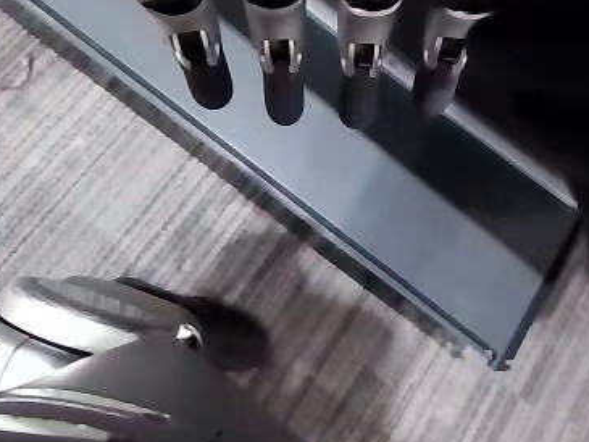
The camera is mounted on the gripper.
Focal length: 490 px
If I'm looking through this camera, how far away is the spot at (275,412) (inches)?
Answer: Looks like 21.7 inches.
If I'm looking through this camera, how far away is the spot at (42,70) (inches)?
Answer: Looks like 22.6 inches.
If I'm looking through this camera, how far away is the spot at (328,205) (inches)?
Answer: Looks like 17.8 inches.
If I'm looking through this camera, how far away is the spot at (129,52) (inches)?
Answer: Looks like 17.5 inches.
